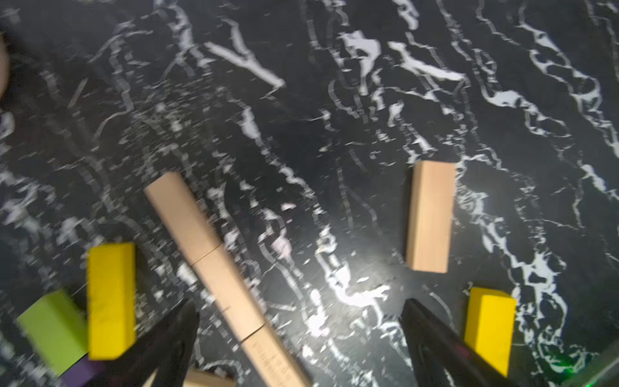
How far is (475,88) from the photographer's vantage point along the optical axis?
203 millimetres

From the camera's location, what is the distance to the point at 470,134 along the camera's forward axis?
20.3 centimetres

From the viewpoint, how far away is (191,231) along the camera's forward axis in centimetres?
18.9

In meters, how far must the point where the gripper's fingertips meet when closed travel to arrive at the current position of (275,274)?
0.11

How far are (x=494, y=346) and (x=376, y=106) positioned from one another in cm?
22.4

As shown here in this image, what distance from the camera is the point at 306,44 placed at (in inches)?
7.97

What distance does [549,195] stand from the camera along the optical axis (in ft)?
0.67

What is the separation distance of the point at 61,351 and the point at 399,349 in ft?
0.99

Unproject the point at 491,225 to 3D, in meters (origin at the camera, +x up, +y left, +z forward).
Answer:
(-0.031, -0.178, 0.204)

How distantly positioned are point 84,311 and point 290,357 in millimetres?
197

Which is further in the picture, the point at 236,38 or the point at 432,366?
the point at 236,38

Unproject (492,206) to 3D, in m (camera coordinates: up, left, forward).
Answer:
(-0.015, -0.178, 0.204)

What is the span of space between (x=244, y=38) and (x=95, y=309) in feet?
0.87

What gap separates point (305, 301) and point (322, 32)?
0.24m

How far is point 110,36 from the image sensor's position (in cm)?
20.2

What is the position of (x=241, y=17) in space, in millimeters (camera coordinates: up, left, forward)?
(151, 58, 202)

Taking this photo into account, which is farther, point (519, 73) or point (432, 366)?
point (519, 73)

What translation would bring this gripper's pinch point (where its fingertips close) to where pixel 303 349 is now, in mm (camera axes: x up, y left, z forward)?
(-90, 0, 108)

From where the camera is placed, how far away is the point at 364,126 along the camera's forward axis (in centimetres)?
20.3

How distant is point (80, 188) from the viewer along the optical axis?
0.20 metres

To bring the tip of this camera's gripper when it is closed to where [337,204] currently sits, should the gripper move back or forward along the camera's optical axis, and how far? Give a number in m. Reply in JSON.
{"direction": "forward", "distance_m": 0.108}

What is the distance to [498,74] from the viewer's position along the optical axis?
203 millimetres

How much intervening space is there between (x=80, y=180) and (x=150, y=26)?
150mm

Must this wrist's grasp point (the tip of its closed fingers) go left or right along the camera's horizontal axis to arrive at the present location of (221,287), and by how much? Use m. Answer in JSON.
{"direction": "left", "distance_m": 0.071}
